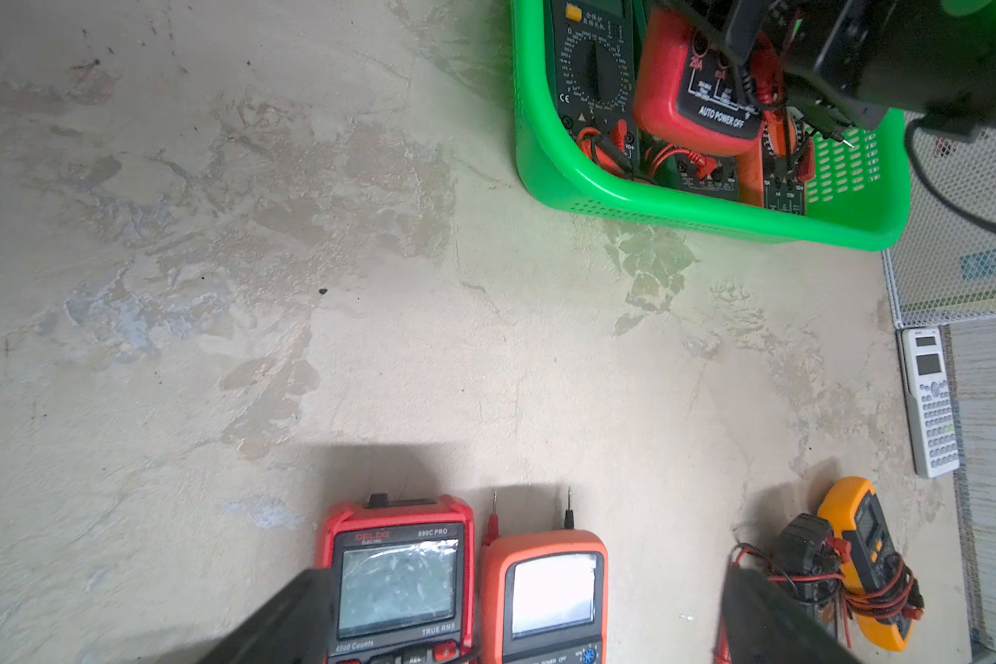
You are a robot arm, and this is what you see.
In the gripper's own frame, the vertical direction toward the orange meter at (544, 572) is down.
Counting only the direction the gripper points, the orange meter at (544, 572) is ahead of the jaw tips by 0.101 metres.
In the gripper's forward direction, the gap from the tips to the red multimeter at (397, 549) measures 0.083 metres.
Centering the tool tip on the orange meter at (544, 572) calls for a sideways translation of 0.008 metres right.
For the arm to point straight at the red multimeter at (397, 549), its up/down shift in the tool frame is 0.089 metres down.
